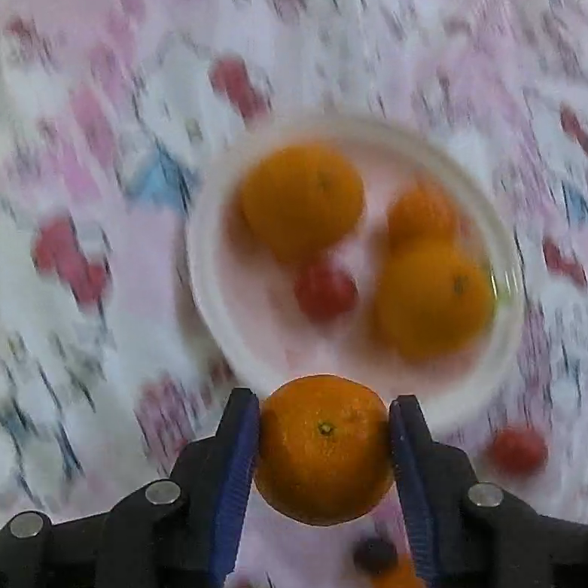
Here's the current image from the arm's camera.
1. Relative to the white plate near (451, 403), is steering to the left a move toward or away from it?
away from
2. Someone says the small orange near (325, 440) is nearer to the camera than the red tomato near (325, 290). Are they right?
yes
